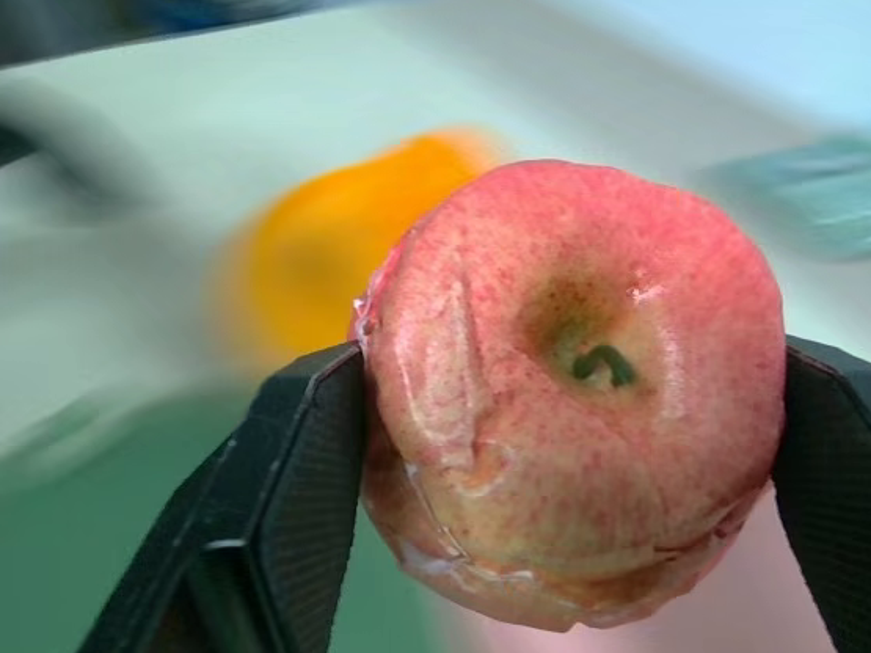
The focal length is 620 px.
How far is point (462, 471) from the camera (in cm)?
7.4
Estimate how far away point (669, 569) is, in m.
0.080
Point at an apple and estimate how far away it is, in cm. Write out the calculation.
Position in the image: (575, 386)
Edges: (570, 164), (570, 627)
Size in pixels = 627 - 164 = 463 px
Real size ≈ 6.6 cm
Depth = focal length × real size / size in pixels = 620 × 6.6 / 463 = 8.8 cm
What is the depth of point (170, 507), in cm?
6.3
